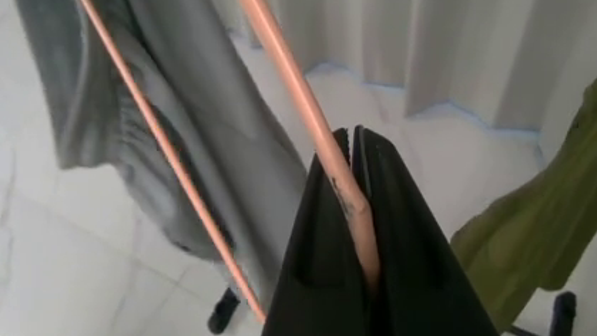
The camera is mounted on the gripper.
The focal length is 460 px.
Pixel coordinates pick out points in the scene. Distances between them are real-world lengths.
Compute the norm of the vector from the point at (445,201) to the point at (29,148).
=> 1.28 m.
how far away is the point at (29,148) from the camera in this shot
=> 1.47 m.
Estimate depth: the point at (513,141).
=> 1.30 m.
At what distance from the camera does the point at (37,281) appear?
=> 1.23 m.
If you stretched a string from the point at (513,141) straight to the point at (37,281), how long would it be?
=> 1.35 m.
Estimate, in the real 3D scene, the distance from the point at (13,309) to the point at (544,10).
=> 1.46 m.
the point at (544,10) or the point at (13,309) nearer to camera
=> The point at (544,10).
